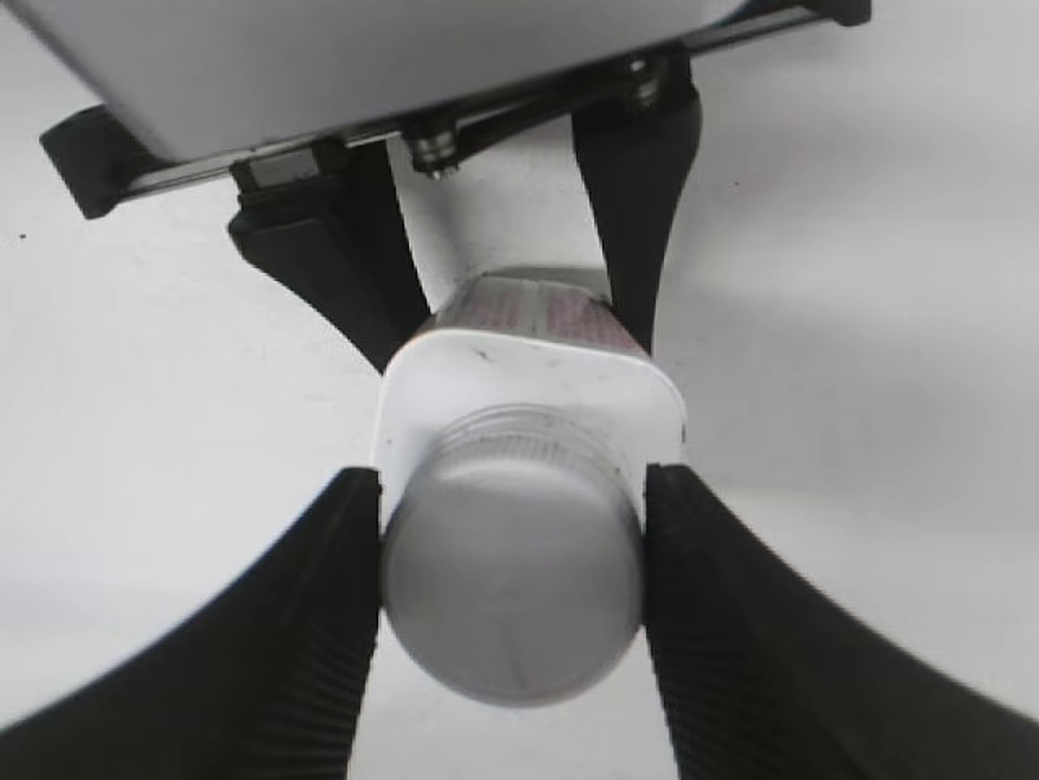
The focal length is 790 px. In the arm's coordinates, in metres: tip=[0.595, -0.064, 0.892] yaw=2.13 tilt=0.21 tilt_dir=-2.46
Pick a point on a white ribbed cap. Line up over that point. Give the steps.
White ribbed cap: pixel (507, 556)
Spot straight below the gripper: (515, 527)
Offset right in the picture ≈ -0.001 m
Offset up in the picture ≈ 0.000 m
Picture right, in the arm's axes = (cos(yaw), sin(yaw)) = (cos(2.13), sin(2.13)) = (-0.531, 0.848)
Picture up, in the arm's axes = (-sin(yaw), cos(yaw)) = (-0.848, -0.531)
Move = offset right × picture right + offset up × picture up = -0.001 × (-0.531, 0.848) + 0.000 × (-0.848, -0.531) = (0.001, -0.001) m
Goal = tip + move = (0.595, -0.064) + (0.001, -0.001) = (0.596, -0.065) m
Distance to move = √(0.001² + (-0.001)²) = 0.001 m
Lined up before the move (within 0.02 m)? 0.001 < 0.02, so yes
